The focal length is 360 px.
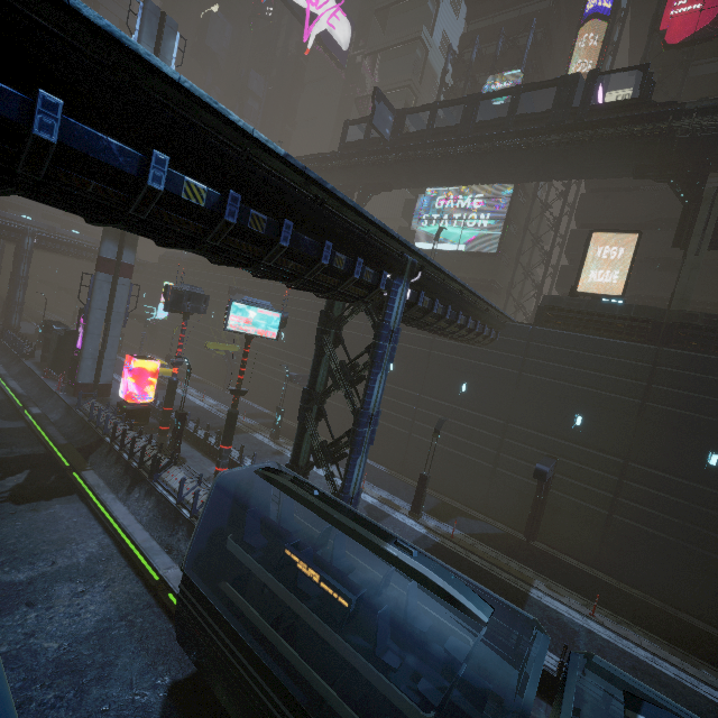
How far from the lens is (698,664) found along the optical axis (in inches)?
532

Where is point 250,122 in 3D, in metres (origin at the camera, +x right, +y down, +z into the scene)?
(-18.90, -41.24, 62.69)

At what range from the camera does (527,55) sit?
112ft

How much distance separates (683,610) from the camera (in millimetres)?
16891

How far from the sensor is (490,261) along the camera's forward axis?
111 feet

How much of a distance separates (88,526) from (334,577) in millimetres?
12170

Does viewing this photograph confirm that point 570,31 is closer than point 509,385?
No

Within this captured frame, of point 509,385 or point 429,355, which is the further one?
point 429,355

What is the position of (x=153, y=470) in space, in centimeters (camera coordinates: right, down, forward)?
(-995, 539, 1734)

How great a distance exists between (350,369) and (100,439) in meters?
16.7

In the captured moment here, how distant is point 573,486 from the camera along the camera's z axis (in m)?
19.5

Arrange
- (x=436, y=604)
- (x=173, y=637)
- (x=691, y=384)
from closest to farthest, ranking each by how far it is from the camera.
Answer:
1. (x=173, y=637)
2. (x=436, y=604)
3. (x=691, y=384)

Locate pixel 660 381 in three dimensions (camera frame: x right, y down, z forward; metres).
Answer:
(14.92, 1.14, 17.78)

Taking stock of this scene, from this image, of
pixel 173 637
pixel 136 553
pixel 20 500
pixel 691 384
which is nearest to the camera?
pixel 173 637

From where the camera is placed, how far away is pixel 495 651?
11.5m

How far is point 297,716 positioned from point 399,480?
18.1 metres

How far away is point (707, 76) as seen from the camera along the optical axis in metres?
26.5

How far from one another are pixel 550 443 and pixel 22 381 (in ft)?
127

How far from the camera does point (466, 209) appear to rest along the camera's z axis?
35219mm

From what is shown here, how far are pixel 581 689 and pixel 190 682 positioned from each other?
38.5 feet

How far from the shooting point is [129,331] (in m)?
53.4

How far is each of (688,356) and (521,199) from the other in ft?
78.0

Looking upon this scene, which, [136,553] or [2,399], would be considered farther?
[2,399]
